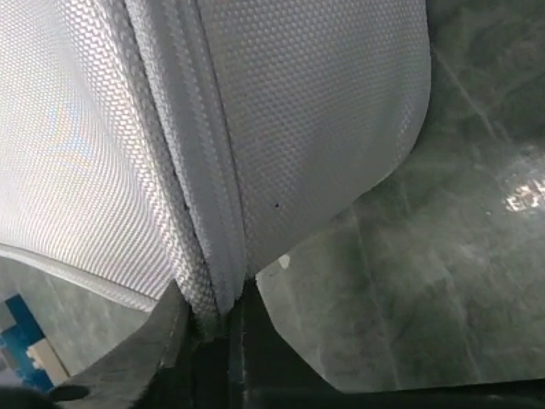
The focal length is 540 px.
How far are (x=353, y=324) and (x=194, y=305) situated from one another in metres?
0.131

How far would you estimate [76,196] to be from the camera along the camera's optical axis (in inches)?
5.74

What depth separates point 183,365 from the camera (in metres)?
0.090

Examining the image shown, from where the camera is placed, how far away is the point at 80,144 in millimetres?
132

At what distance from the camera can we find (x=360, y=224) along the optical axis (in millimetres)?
206

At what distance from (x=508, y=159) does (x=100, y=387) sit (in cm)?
13.0

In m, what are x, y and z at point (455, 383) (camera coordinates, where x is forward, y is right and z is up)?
(0.207, 0.069, -0.068)

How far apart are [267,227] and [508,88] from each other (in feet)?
0.255

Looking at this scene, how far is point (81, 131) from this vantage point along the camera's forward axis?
12.9 centimetres

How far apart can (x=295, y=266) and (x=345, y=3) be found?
0.145 metres

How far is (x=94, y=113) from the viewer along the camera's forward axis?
117 millimetres

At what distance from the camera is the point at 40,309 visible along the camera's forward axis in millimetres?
599

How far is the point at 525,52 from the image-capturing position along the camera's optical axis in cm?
14.2

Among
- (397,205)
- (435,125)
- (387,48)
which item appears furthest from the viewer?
(397,205)

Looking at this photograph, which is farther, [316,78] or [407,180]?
[407,180]

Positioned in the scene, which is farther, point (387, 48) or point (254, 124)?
point (387, 48)

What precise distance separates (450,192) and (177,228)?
10.0cm

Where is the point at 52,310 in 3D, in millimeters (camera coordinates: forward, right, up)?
(563, -237, -115)

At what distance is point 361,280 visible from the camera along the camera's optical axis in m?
0.218

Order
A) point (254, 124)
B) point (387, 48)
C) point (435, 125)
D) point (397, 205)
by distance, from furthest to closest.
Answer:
point (397, 205), point (435, 125), point (387, 48), point (254, 124)

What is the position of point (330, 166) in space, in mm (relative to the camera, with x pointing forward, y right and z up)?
(134, 14, 9)

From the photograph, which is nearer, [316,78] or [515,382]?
[316,78]
